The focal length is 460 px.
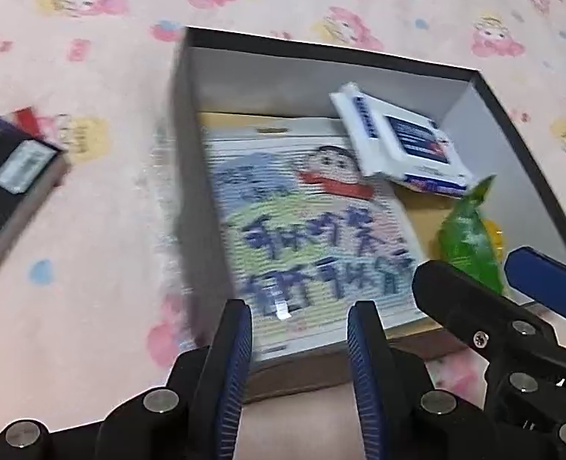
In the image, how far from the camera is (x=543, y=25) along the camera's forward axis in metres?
0.62

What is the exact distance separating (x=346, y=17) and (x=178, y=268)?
0.40 meters

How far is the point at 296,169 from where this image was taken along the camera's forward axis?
1.153ft

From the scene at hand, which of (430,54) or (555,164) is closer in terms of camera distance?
(555,164)

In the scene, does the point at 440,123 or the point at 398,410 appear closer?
the point at 398,410

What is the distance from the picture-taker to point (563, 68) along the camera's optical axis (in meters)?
0.57

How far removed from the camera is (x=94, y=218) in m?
0.31

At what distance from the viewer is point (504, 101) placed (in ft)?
1.70

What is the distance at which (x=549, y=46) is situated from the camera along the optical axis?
589mm

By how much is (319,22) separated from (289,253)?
33.5cm

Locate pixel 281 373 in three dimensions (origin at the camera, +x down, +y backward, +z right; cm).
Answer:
(7.4, -23.0, -0.1)

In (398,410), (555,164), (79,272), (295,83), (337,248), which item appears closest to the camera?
(398,410)

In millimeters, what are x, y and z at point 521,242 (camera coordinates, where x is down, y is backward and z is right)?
(14, -388, 219)

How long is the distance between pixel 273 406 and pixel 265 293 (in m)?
0.08

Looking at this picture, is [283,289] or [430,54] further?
[430,54]

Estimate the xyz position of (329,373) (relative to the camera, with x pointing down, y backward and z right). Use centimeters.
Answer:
(8.7, -26.8, 2.8)

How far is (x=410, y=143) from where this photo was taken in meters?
0.38

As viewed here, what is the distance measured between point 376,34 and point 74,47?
0.37 m

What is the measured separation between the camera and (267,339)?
0.28 meters

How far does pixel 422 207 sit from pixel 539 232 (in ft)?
0.37

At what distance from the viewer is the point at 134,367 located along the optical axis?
0.27m

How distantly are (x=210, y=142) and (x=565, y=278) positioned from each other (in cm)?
26.0

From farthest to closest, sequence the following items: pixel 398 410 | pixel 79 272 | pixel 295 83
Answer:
1. pixel 295 83
2. pixel 79 272
3. pixel 398 410
